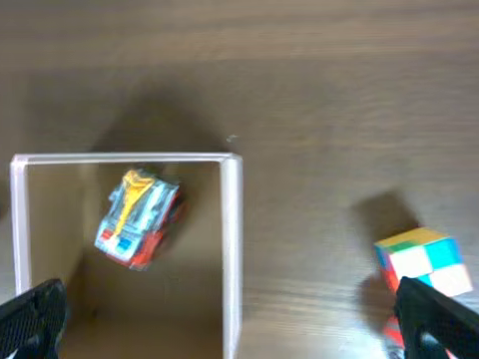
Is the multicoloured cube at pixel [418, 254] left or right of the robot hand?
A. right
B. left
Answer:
A
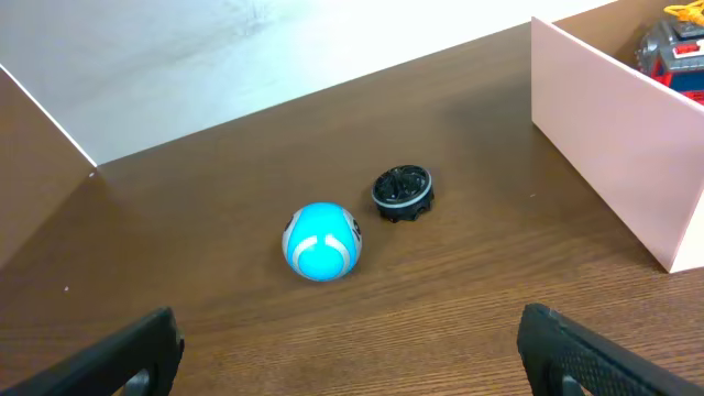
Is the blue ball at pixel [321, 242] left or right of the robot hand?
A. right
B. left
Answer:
B
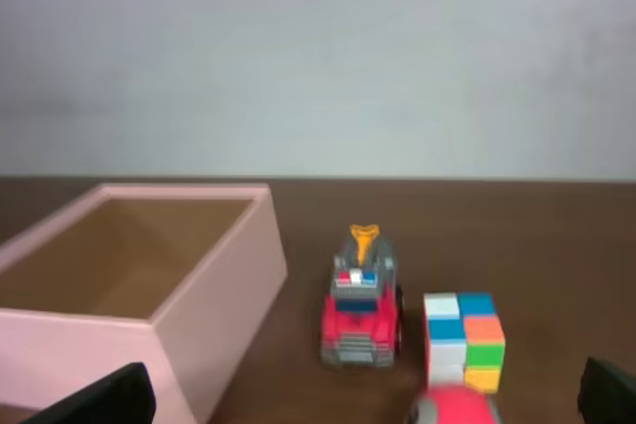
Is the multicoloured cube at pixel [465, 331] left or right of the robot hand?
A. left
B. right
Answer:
B
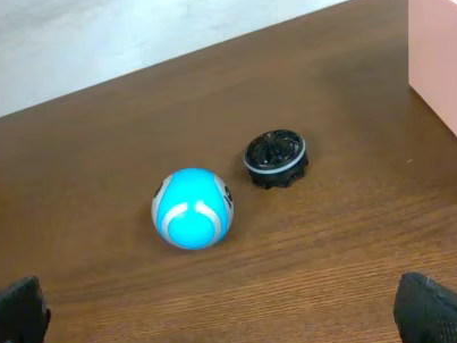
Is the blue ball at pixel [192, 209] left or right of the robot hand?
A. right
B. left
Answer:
B
